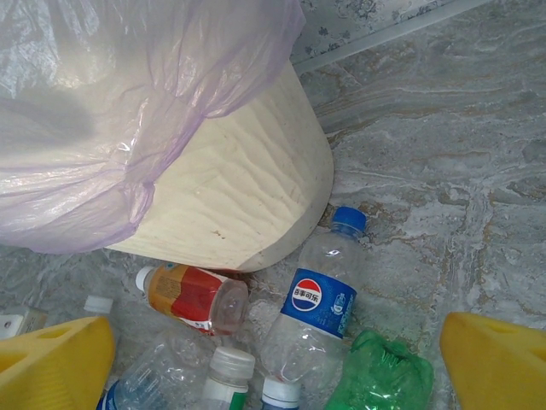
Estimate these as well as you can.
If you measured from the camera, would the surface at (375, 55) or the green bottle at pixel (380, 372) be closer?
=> The green bottle at pixel (380, 372)
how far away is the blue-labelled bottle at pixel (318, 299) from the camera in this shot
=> 26.8 centimetres
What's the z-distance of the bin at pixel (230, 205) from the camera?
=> 22.8 centimetres
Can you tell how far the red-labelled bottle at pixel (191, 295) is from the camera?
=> 32.2 centimetres
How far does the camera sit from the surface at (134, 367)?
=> 39.3 centimetres
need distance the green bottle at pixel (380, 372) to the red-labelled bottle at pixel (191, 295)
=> 18.2 centimetres
